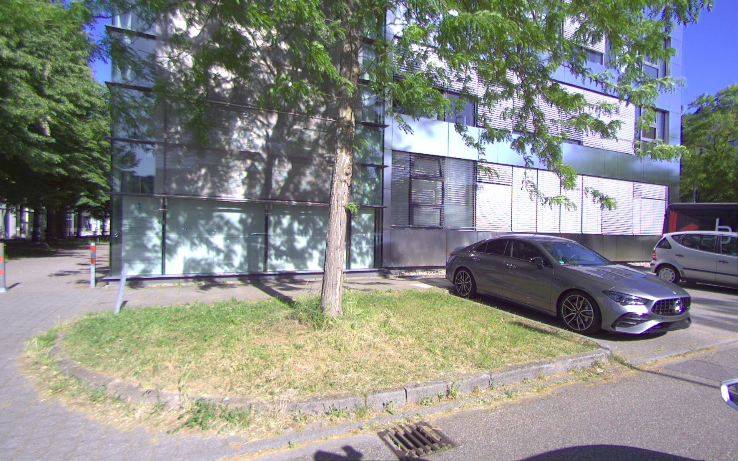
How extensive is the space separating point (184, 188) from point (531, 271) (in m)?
7.19

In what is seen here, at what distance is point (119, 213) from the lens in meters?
7.95

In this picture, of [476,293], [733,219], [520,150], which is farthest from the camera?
[733,219]

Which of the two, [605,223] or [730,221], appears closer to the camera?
[730,221]

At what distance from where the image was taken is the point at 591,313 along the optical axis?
560 centimetres

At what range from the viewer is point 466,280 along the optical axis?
326 inches

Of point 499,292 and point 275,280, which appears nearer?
point 499,292

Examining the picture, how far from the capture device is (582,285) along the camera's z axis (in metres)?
5.77

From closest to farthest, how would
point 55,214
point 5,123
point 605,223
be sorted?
point 5,123
point 605,223
point 55,214

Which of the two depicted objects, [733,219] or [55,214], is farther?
[55,214]

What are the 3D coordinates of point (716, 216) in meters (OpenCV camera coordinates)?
(11.17, -0.54, 12.26)

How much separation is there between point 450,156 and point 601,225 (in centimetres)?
804

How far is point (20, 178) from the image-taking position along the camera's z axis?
18203 mm

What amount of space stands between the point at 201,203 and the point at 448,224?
24.4 ft

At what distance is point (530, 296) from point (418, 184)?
609cm

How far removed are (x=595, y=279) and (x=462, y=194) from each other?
7.51 m

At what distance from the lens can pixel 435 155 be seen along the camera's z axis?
12.0 metres

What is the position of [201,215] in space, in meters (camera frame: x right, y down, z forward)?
(-3.86, -0.39, 8.56)

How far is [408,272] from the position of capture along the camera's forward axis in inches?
426

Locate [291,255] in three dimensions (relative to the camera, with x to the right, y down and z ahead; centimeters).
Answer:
(-202, 54, 950)

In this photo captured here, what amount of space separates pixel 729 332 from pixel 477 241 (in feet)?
14.0

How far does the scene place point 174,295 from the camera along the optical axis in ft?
22.3

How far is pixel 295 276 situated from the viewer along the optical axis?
364 inches
